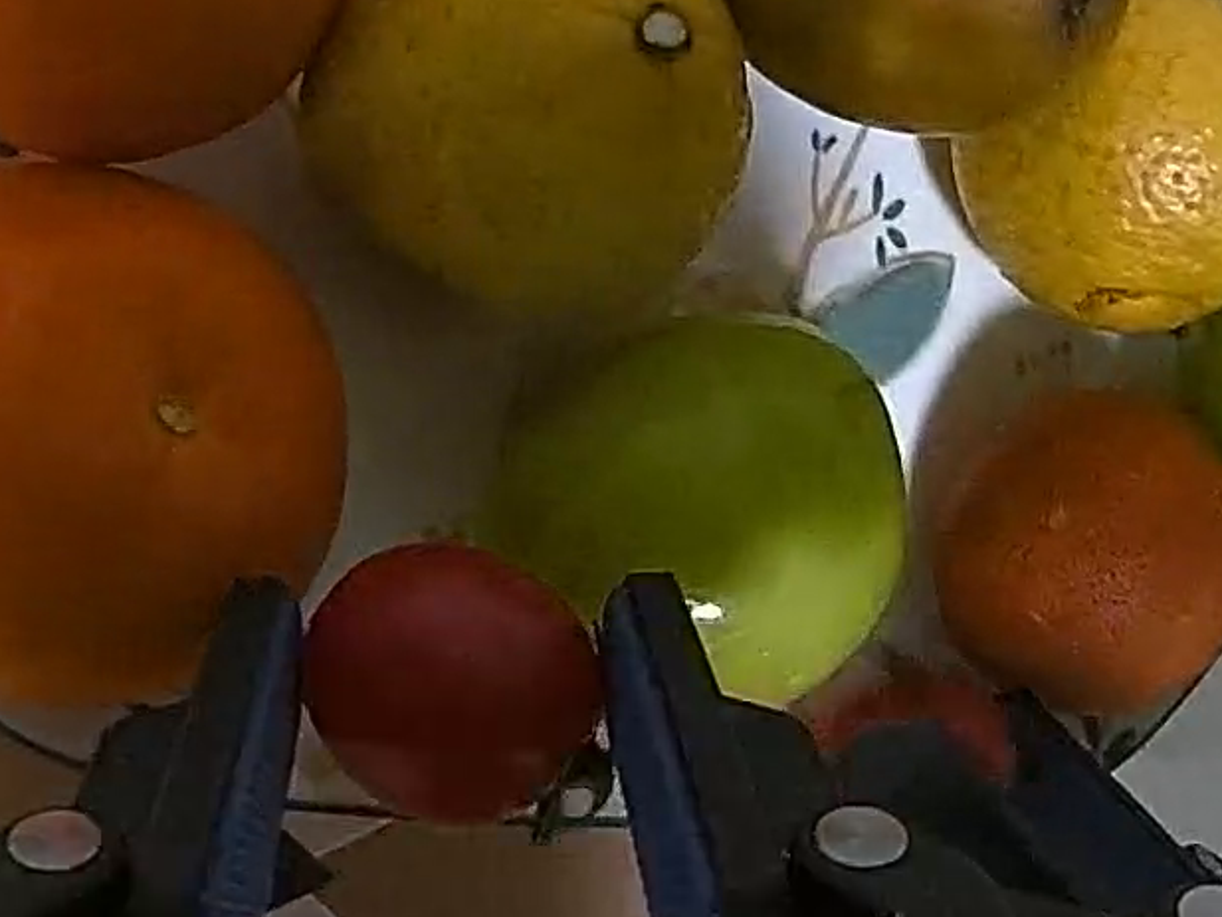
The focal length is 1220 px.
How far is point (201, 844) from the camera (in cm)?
7.6
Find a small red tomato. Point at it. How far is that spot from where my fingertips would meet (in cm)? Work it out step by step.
Where the fingertips would meet: pixel (438, 603), depth ≈ 13.1 cm
Small red tomato: pixel (450, 682), depth ≈ 10.7 cm
Forward = object depth - fingertip depth = 10.7 - 13.1 = -2.4 cm
Right of the fingertips ≈ 0.1 cm
Down from the fingertips ≈ 0.1 cm
Distance = √(forward² + right² + down²) = √((-2.4)² + 0.1² + 0.1²) = 2.4 cm
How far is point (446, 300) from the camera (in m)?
0.18
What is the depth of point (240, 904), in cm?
8.0
